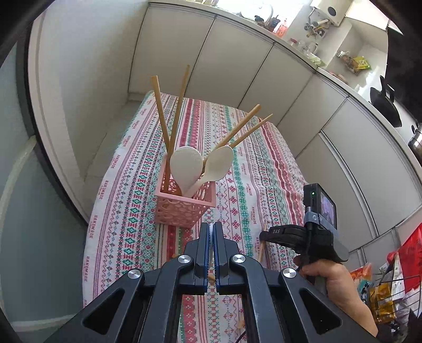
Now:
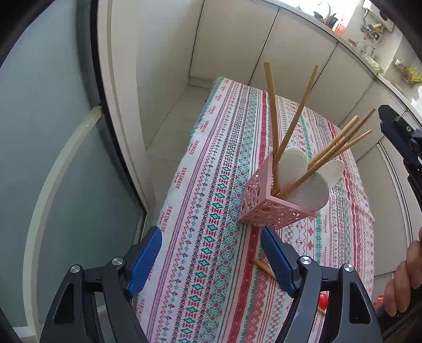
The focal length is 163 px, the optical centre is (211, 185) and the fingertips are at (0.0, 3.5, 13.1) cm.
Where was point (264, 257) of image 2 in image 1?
[185, 253]
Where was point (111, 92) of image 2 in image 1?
[42, 122]
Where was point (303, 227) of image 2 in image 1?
[226, 221]
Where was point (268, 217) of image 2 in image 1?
[175, 214]
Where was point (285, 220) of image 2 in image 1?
[191, 215]
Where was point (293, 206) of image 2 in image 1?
[188, 199]
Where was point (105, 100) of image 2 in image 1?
[37, 130]
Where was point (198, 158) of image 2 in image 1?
[118, 171]
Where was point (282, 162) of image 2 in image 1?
[175, 162]
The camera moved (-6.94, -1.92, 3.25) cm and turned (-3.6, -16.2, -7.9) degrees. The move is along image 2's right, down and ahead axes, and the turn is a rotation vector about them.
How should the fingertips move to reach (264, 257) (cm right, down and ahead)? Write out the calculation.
Same point in image 1: (185, 253)
Lens distortion: too large to triangulate
Depth ≈ 23.3 cm
Right of the camera ≈ 8.5 cm
Down from the camera ≈ 11.5 cm
Offset = (right, down, depth) − fingertips = (8.5, 11.5, 23.3) − (0.0, 3.5, 13.1) = (8.5, 8.0, 10.2) cm
Would closing now pinch that exact spot? no
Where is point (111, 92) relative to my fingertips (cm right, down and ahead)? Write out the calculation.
Same point in image 1: (42, 122)
Lens distortion: too large to triangulate
Depth ≈ 14.2 cm
Right of the camera ≈ -11.8 cm
Down from the camera ≈ -10.9 cm
Offset = (right, down, depth) − fingertips = (-11.8, -10.9, 14.2) − (0.0, 3.5, 13.1) = (-11.8, -14.4, 1.1) cm
Would closing now pinch that exact spot? no
